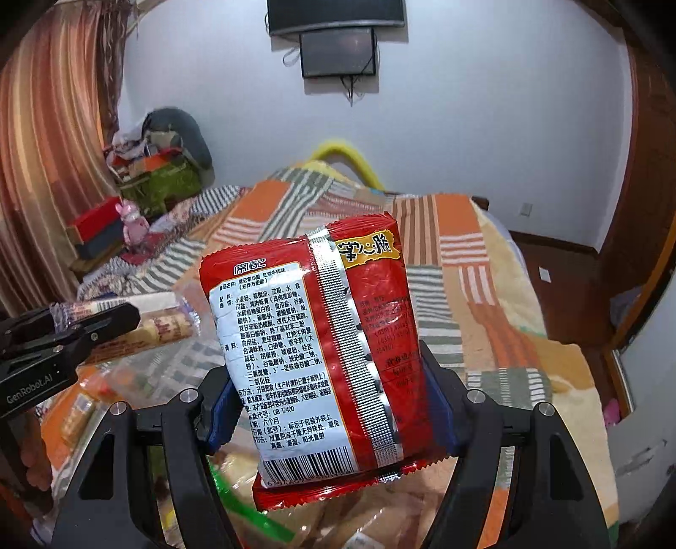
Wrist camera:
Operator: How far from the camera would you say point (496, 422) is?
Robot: roughly 6 cm
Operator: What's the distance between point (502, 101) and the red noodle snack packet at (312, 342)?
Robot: roughly 166 cm
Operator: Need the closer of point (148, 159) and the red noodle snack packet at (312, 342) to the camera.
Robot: the red noodle snack packet at (312, 342)
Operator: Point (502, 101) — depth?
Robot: roughly 96 cm
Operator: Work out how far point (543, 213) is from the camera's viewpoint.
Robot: roughly 131 cm
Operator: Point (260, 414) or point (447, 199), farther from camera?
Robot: point (447, 199)
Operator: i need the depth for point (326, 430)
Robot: roughly 8 cm
